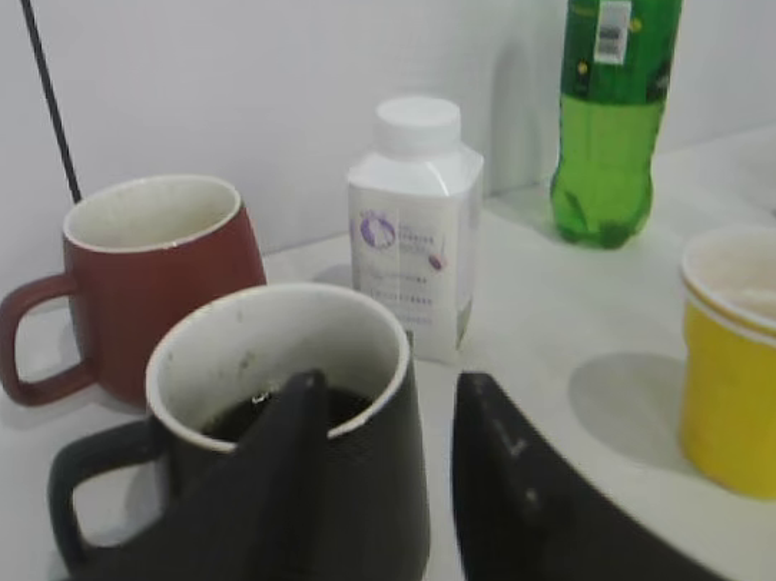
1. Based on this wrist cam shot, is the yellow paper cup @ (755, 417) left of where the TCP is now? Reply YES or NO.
NO
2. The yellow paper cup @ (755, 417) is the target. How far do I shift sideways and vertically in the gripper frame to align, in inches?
right: 5.1 in, then down: 2.9 in
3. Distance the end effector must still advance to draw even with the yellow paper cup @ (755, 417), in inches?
4.4 in
